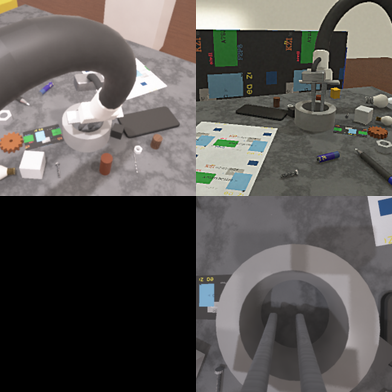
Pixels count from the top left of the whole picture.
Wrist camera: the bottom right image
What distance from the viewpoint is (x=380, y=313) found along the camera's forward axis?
0.120 m

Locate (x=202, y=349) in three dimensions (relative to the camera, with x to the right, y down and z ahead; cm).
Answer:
(-11.3, 6.8, 12.8)

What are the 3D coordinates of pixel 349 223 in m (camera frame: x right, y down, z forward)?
(0.059, -0.075, 0.124)

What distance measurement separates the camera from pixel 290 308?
0.411 feet

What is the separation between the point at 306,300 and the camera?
4.91 inches

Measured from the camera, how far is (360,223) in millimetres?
124

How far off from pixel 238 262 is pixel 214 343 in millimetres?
103

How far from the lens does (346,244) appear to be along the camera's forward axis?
0.124 meters

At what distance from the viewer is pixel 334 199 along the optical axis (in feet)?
0.410

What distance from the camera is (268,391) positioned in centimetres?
7.7

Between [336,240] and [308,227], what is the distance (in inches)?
1.31

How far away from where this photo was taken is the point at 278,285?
0.413ft

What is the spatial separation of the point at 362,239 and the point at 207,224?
0.596 ft

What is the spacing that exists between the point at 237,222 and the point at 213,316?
11.7 centimetres

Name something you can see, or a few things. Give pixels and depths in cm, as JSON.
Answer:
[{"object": "card", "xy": [201, 295], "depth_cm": 12.8}, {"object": "bolt", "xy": [218, 372], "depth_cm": 11.8}]
